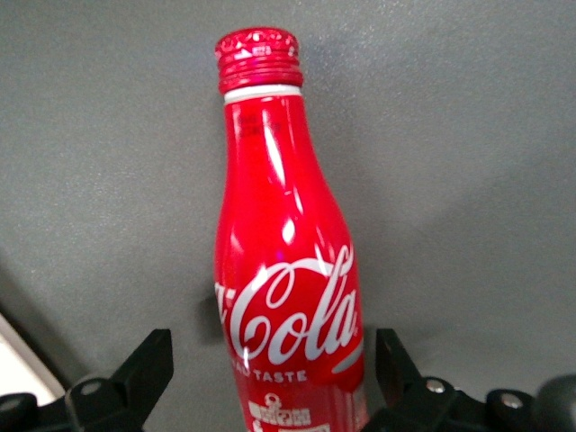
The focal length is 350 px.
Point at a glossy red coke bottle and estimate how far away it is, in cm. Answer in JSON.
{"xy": [289, 270], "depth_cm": 10.3}
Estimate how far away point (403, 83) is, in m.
0.140
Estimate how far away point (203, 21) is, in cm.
13.8
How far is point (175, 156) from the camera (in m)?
0.147
